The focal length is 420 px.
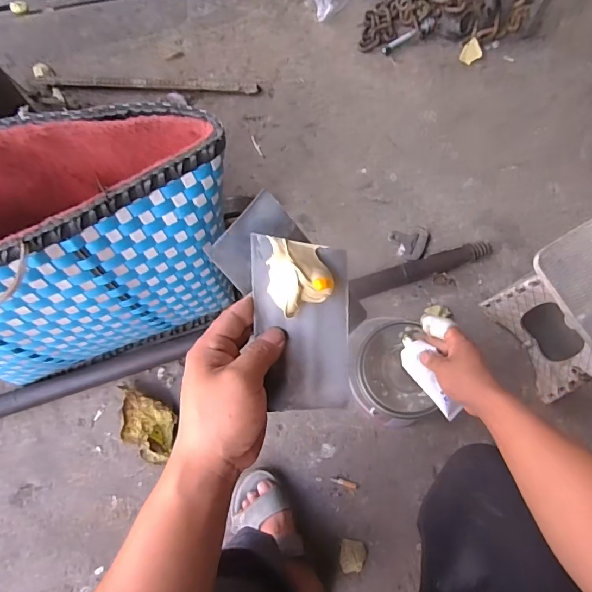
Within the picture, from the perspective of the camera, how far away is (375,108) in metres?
1.002

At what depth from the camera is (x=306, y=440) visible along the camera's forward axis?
0.767m

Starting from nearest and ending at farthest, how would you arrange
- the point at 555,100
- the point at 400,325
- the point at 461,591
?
the point at 461,591 → the point at 400,325 → the point at 555,100

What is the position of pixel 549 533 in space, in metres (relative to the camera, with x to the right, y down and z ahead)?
(0.235, 0.220, 0.349)

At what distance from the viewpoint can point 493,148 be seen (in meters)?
0.930

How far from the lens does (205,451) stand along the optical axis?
0.274 metres

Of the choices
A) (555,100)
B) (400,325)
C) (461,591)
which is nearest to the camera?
(461,591)

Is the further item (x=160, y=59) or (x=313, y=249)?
(x=160, y=59)

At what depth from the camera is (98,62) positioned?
113.5 centimetres

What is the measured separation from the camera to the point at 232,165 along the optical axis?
0.967 metres

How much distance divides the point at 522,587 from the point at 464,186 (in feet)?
2.494

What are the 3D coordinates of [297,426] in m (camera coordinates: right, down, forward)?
(0.005, 0.246, 0.776)

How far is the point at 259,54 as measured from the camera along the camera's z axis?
1.079 metres

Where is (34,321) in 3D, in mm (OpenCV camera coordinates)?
(-359, 40, 633)

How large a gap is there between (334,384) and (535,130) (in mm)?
908

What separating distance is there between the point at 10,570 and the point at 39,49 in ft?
3.764

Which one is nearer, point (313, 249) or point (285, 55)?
point (313, 249)

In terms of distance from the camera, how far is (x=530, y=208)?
0.882m

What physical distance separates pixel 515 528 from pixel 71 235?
61.1 centimetres

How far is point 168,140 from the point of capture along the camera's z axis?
64.0cm

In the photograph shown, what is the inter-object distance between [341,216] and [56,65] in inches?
31.08

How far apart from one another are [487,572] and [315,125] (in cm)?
92.0

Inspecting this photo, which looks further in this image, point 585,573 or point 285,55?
point 285,55
